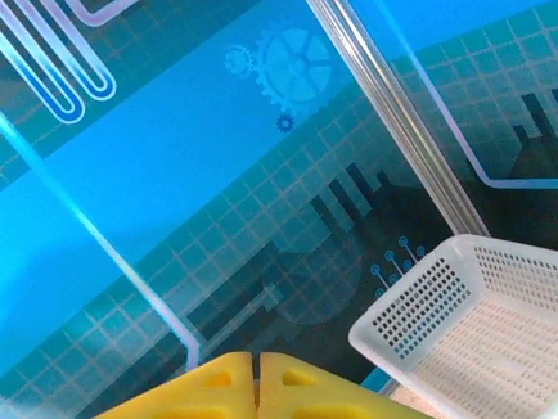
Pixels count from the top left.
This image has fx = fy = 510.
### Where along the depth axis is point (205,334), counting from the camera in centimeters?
Approximately 75.5 cm.

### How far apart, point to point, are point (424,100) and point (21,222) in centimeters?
Approximately 63.2 cm.

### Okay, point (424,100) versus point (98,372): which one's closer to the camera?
Point (98,372).

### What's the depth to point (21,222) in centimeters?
Approximately 64.4 cm.

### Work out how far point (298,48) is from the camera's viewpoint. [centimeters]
Approximately 79.5 cm.

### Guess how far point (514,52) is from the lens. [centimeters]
Approximately 63.7 cm.

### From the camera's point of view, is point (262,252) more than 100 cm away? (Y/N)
N.

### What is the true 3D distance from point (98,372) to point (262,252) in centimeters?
Approximately 29.3 cm.

